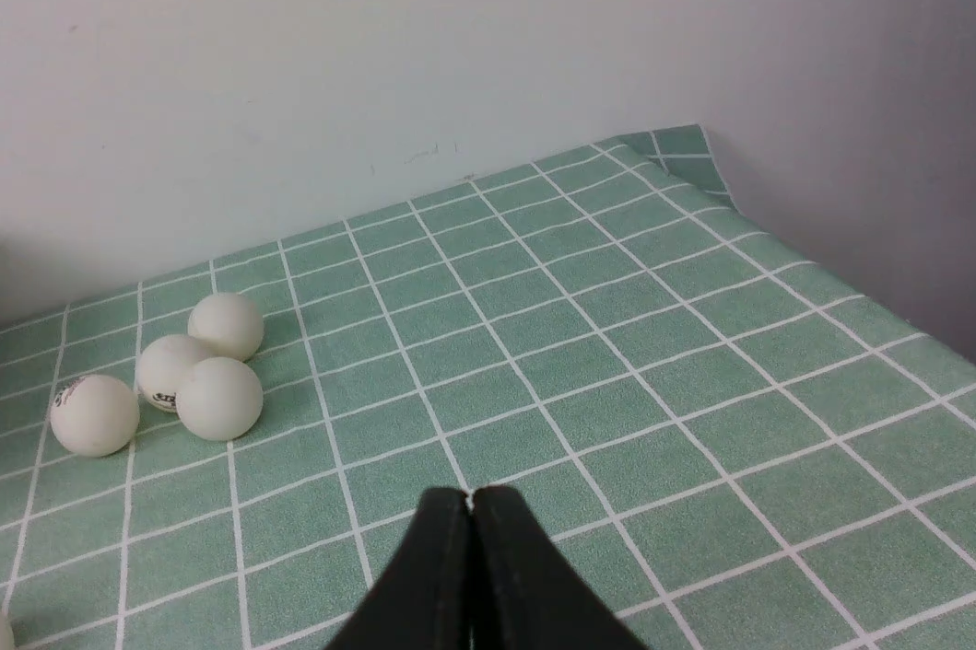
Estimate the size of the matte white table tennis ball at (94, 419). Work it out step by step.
Real span ≈ 3.9 cm
Edge pixels: (94, 375), (94, 456)
Span in the image = 456 − 375 = 81 px
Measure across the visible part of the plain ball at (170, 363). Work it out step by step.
Real span ≈ 3.7 cm
Edge pixels: (146, 399), (189, 336)
Span in the image = √((189 − 146)² + (399 − 336)²) = 76 px
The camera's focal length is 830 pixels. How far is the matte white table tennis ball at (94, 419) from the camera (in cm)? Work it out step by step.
Depth = focal length × real span / span in the image = 830 × 3.9 / 81 = 40.0 cm
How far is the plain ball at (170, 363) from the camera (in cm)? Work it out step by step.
Depth = focal length × real span / span in the image = 830 × 3.7 / 76 = 40.4 cm
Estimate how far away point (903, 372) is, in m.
0.356
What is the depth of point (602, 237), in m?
0.508
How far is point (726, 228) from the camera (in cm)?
48.6
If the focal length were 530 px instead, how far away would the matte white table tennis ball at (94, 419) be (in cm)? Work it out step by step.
Depth = focal length × real span / span in the image = 530 × 3.9 / 81 = 25.5 cm
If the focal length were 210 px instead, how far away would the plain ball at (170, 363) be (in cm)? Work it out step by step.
Depth = focal length × real span / span in the image = 210 × 3.7 / 76 = 10.2 cm
